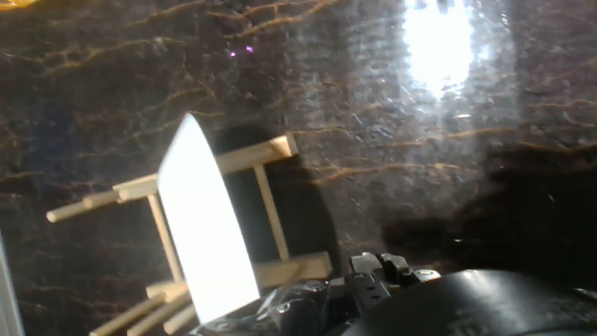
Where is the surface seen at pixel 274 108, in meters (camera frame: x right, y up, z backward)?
(-0.028, 0.059, -0.397)

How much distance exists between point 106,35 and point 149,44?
0.181 feet

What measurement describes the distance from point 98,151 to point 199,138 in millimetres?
267

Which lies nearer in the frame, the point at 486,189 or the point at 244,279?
the point at 244,279

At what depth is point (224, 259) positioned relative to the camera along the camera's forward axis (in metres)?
0.247

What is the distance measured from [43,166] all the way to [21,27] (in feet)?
0.531

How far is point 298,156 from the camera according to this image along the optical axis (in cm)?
39.7

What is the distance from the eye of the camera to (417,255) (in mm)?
375

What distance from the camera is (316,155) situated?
15.39 inches

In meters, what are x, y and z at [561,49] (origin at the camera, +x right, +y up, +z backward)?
(0.190, 0.090, -0.314)

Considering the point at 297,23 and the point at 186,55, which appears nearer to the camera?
the point at 297,23

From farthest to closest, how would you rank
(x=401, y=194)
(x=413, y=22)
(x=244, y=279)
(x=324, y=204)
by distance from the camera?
1. (x=324, y=204)
2. (x=401, y=194)
3. (x=413, y=22)
4. (x=244, y=279)

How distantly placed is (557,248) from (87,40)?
49.4 cm

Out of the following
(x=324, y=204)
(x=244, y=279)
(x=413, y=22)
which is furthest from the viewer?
(x=324, y=204)

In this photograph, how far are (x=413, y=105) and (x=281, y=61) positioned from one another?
0.414 ft

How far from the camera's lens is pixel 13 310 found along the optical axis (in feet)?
1.892

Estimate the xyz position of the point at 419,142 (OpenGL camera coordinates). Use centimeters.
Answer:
(9.7, 2.4, -35.8)

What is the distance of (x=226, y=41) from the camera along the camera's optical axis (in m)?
0.403

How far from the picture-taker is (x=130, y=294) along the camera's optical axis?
1.633ft

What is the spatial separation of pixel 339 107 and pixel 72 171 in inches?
12.99

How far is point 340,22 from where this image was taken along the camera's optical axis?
364 mm

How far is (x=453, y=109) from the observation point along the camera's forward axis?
34.5cm

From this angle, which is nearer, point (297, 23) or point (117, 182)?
point (297, 23)
